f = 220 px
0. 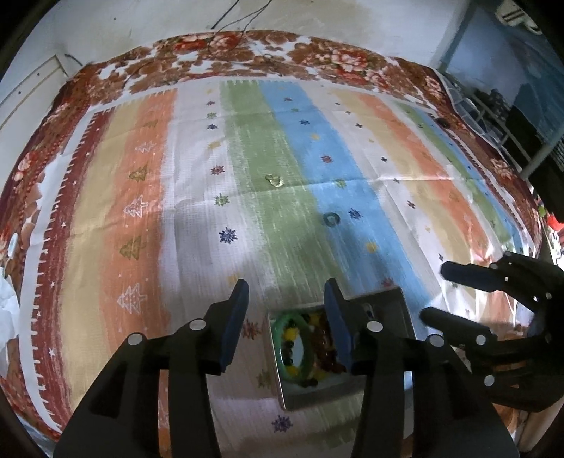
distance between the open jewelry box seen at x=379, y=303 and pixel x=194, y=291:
20 cm
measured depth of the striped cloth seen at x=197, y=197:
29 cm
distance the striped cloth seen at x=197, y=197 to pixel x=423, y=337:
37 cm
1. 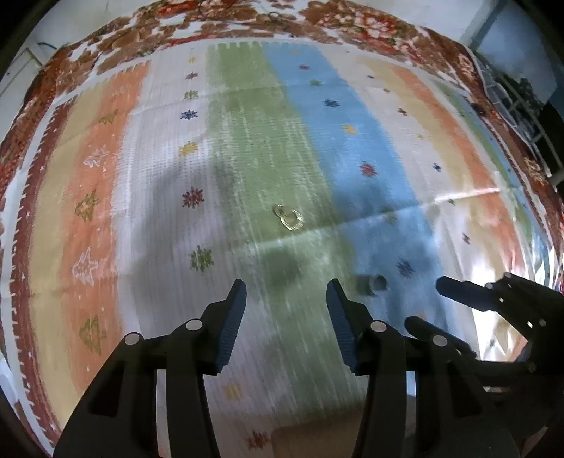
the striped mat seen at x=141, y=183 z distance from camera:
18 cm
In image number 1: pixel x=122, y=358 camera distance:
5 cm
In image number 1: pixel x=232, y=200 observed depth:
19 cm
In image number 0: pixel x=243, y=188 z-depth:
31 cm
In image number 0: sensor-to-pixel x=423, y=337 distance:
23 cm
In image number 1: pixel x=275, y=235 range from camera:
19 cm
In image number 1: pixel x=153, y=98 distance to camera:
23 cm
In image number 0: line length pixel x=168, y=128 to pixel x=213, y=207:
23 cm
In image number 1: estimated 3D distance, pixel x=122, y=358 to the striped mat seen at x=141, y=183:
19 cm
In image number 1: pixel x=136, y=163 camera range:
19 cm
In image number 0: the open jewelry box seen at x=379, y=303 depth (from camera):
19 cm
